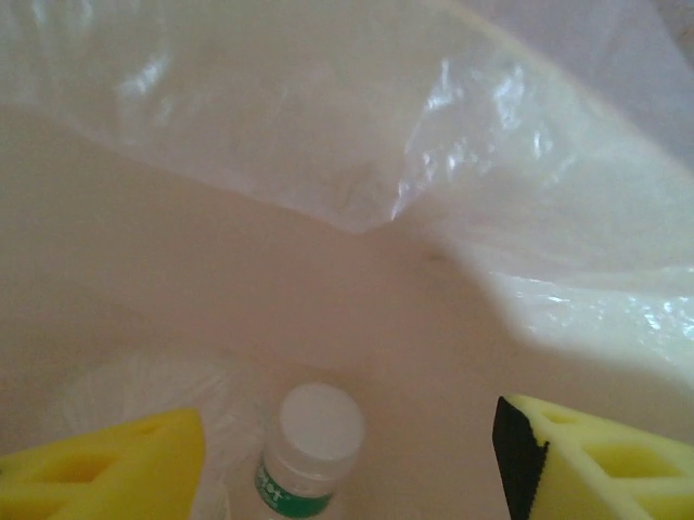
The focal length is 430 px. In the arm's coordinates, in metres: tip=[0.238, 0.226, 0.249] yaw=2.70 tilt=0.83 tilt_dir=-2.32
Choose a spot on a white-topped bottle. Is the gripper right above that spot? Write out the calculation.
White-topped bottle: pixel (315, 452)
Going straight down, the gripper lands at: (296, 414)
Error right in the image ~ 0.006 m
Error up in the image ~ -0.013 m
Image right, in the arm's axes = (cos(yaw), sin(yaw)) = (cos(2.70), sin(2.70)) = (-0.904, 0.427)
Image up, in the arm's axes = (-sin(yaw), cos(yaw)) = (-0.427, -0.904)
Move = error right * image right + error up * image up = 0.006 * (-0.904, 0.427) + (-0.013) * (-0.427, -0.904) = (0.000, 0.014) m
Target = tip + move = (0.238, 0.226) + (0.000, 0.014) = (0.238, 0.240) m
Length of the move = sqrt(0.000**2 + 0.014**2) = 0.014 m
Lined up (within 0.02 m)? 0.014 < 0.02, so yes
